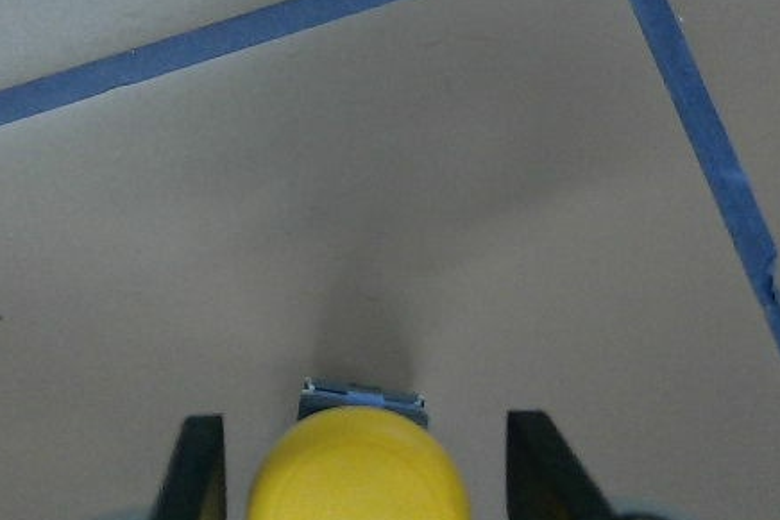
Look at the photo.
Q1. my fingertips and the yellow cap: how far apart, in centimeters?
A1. Around 2.0 centimetres, I'd say.

